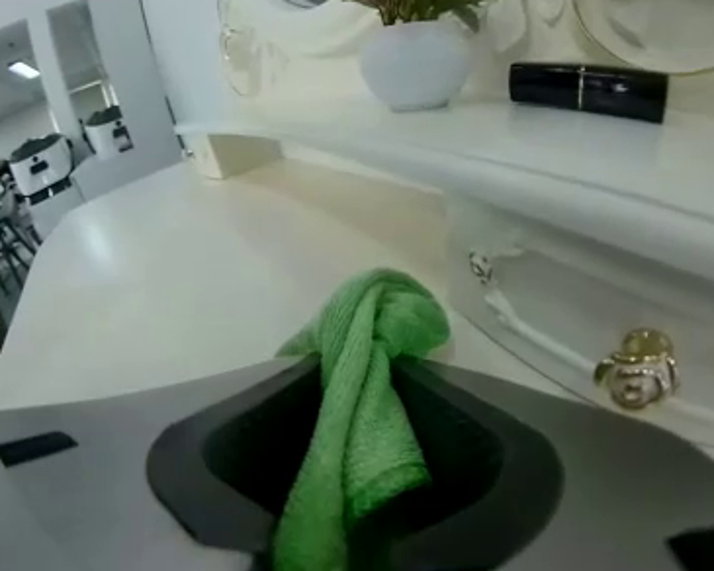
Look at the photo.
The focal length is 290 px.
Question: Which is the more distant of the potted plant at column 413, row 63 and the black tube at column 585, row 92?
Answer: the potted plant

Question: Which is the more distant of the surface at column 192, row 270 and the surface at column 574, row 102?
Answer: the surface at column 192, row 270

Question: Which is the more distant of the surface at column 208, row 263 and the surface at column 317, row 384?
Answer: the surface at column 208, row 263

Question: From where this photo was taken, how far away is the surface at column 443, row 18 (cm)?
Answer: 10.1 cm

Question: What's the depth to the surface at column 581, row 327 (cm)?
Answer: 8.4 cm

Question: Give the depth of the surface at column 321, row 360 relative to the camera. I need it in cm.
Answer: 10.6 cm

